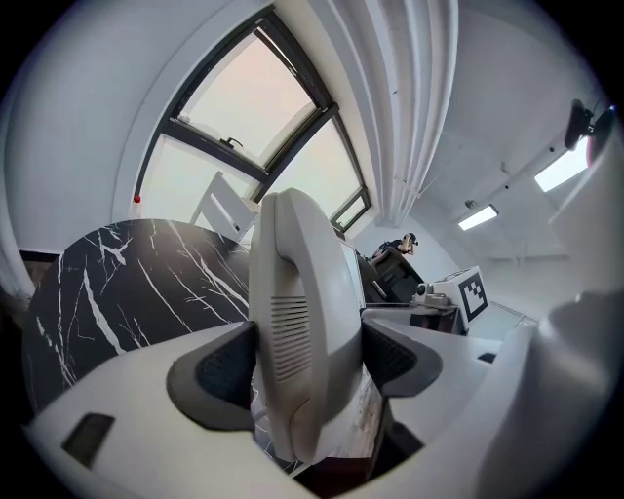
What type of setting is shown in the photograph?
An indoor room with windows
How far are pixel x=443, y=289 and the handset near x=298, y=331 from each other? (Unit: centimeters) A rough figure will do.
21
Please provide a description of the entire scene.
A gripper with dark pads holds a pale telephone in an indoor room, seen through a wide fisheye lens. A round black table with white veining stands to the left, beneath a large dark-framed window. In the background are a white box bearing a black-and-white marker, assorted equipment, and bright ceiling lights.
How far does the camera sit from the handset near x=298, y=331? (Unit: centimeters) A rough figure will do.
8
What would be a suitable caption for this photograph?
A robotic gripper grasps a pale telephone in a bright room.
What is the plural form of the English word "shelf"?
The plural form of "shelf" is "shelves".
